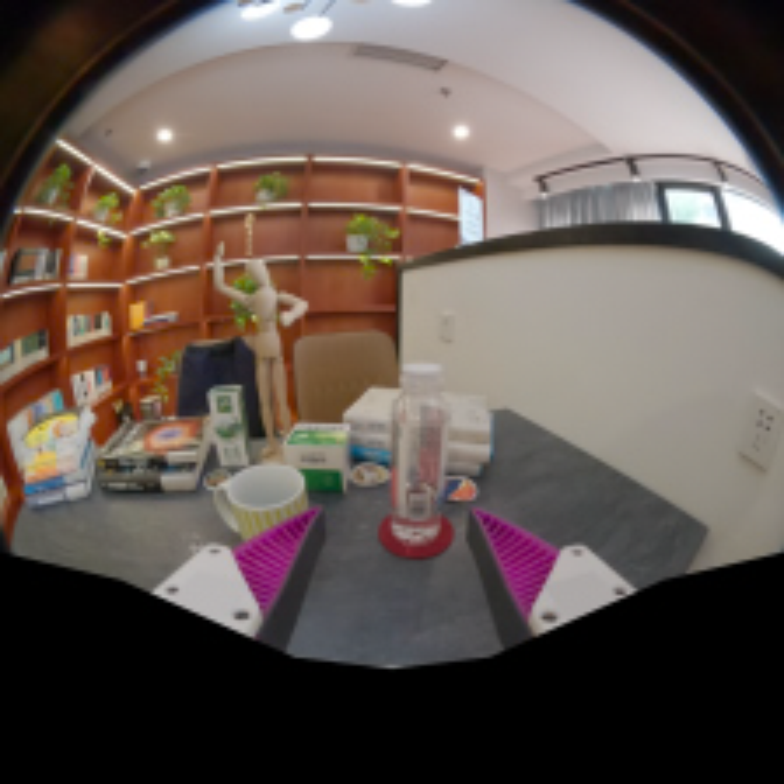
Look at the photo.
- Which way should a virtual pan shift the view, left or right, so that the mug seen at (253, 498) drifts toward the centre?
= left
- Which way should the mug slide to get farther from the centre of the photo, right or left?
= left
